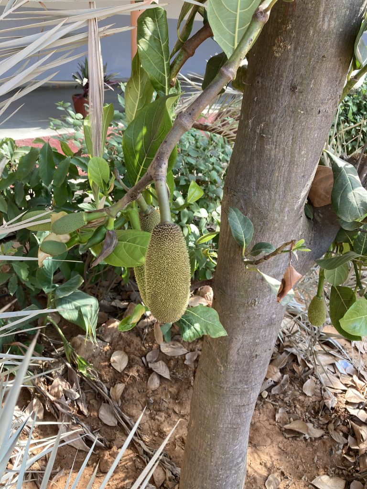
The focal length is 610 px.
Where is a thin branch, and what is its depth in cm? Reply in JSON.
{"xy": [188, 50], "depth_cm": 83.9}
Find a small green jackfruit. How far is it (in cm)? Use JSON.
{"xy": [167, 273], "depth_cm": 72.7}
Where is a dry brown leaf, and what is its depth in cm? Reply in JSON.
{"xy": [321, 186], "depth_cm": 98.9}
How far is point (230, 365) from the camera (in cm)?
103.5
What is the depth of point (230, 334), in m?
1.001
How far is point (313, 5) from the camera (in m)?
0.794
